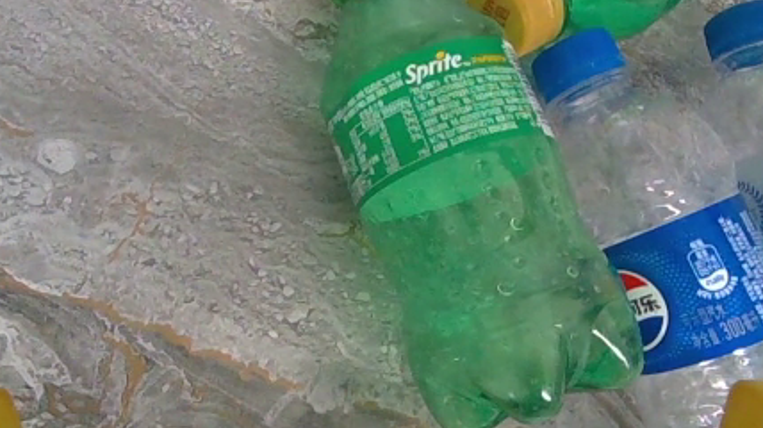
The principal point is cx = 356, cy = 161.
- Tell me where the green bottle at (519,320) is, measured from the fingertips: x, y, z in cm, camera axes x right, y down, z forward.
= (3.8, 0.3, 7.5)
- Relative to the point where the closed fingertips meet, find the position of the green-printed label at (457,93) along the camera axes x right, y down, z forward. Give the answer in cm.
= (2.5, -5.3, 9.2)
